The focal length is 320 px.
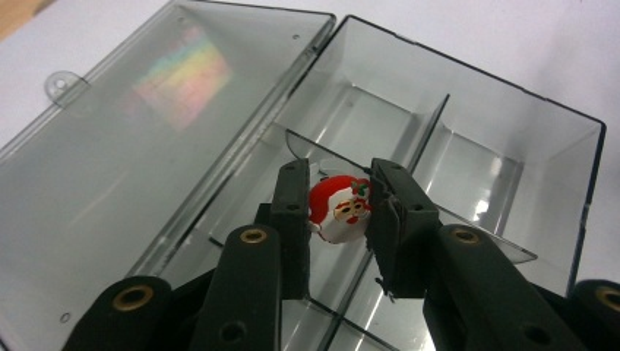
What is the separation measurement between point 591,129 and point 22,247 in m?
0.262

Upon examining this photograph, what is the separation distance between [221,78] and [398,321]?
162 mm

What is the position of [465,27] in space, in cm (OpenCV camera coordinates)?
(10.5, -10.1, 21.4)

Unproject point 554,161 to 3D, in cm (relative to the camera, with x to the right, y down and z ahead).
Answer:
(12.6, -0.7, 16.3)

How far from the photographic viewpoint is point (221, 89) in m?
0.188

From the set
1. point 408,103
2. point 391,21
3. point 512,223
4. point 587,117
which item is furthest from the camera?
point 391,21

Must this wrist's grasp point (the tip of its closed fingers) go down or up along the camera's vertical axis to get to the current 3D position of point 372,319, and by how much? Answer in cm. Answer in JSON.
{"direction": "down", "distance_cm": 5.5}

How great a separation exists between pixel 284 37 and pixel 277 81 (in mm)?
36

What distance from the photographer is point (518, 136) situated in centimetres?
16.1

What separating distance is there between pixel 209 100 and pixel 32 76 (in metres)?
0.110

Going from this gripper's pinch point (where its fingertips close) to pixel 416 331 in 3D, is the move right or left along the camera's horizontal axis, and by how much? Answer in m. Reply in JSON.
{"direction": "right", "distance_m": 0.036}

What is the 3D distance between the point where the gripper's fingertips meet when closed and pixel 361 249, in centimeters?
4.7

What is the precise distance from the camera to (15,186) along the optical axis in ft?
0.524

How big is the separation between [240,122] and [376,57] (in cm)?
8.1

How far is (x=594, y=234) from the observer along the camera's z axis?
15.8 centimetres

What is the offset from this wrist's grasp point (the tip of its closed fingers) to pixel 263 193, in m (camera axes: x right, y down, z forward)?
(-0.032, 0.001, 0.041)

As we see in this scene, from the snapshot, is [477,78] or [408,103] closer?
[477,78]

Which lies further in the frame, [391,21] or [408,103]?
[391,21]

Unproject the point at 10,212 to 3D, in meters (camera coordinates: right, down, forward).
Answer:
(-0.147, 0.018, 0.154)

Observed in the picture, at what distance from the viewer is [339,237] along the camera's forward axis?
3.64 inches

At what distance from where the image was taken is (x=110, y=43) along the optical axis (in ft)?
0.664

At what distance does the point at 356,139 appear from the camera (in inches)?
6.90

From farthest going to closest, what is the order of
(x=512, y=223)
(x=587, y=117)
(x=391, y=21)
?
(x=391, y=21), (x=512, y=223), (x=587, y=117)

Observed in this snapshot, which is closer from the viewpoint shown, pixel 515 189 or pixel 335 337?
pixel 335 337

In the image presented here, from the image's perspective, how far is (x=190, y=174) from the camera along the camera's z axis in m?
0.165

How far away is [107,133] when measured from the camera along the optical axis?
0.571 ft

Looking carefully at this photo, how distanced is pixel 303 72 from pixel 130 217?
109 millimetres
